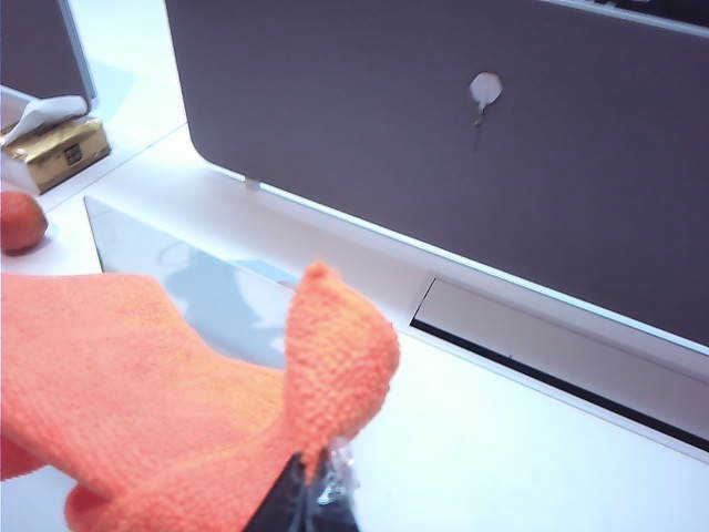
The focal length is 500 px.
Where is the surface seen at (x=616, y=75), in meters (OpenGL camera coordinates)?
(0.232, 0.171, -0.459)

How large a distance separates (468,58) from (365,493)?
0.431 m

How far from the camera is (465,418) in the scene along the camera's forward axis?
52.6cm

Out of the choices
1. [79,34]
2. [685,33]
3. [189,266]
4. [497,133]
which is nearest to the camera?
[189,266]

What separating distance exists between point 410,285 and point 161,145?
1.612 feet

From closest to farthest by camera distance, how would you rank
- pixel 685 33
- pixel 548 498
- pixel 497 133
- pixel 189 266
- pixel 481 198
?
pixel 189 266
pixel 685 33
pixel 548 498
pixel 497 133
pixel 481 198

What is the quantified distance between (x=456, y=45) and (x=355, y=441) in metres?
0.405

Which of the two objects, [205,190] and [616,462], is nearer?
[616,462]

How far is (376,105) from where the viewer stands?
58.6 centimetres

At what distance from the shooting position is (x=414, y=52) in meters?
0.527

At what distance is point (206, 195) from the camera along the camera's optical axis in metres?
0.758

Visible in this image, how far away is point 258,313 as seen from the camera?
0.349m

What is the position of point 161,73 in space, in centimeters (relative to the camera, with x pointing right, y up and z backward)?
(-40.4, 38.6, -102.6)

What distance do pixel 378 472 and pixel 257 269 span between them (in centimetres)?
28.2

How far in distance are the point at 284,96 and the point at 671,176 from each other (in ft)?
1.448

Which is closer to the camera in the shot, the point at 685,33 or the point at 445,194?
the point at 685,33

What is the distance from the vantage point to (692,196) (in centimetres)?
49.4

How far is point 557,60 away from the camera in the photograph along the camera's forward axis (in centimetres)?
47.2

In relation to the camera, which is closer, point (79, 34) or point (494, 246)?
point (494, 246)

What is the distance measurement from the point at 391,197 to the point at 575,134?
23.7 cm

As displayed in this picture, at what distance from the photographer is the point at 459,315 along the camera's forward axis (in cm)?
62.7

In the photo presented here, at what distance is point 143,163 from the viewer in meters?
0.803

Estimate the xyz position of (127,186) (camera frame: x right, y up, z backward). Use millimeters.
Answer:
(-349, 116, -758)
